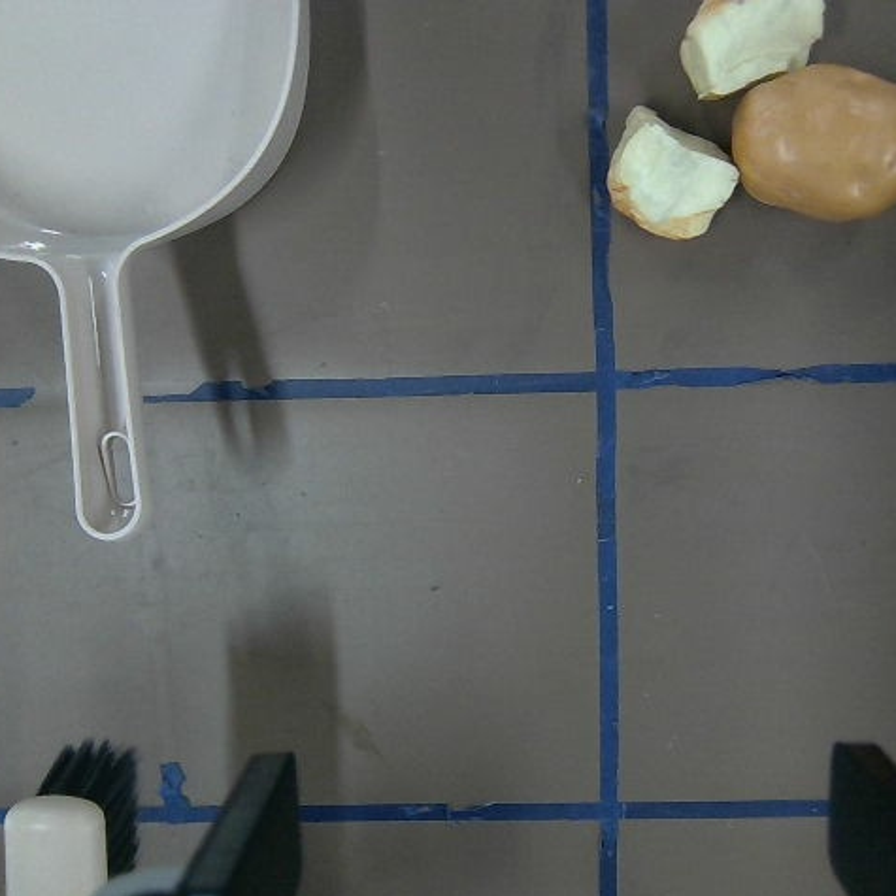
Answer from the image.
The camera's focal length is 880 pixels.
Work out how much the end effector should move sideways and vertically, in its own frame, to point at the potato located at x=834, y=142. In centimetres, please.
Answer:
Right: 14.2 cm; up: 17.1 cm.
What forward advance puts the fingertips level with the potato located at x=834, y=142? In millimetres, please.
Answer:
Approximately 258 mm.
